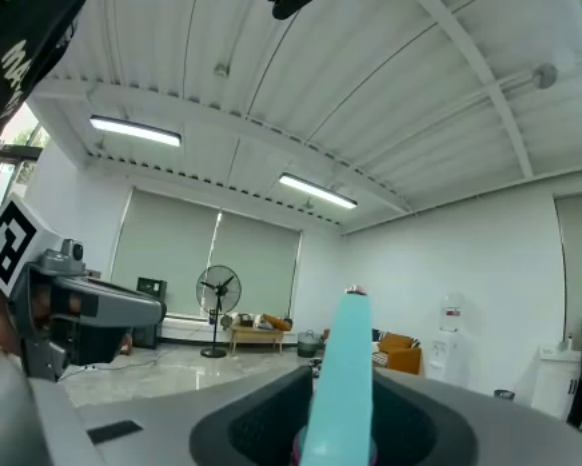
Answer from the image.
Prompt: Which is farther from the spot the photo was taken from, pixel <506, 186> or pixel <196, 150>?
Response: pixel <196, 150>

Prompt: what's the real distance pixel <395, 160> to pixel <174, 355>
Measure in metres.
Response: 3.97 m

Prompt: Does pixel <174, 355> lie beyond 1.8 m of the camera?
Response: yep

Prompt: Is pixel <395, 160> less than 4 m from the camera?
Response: yep

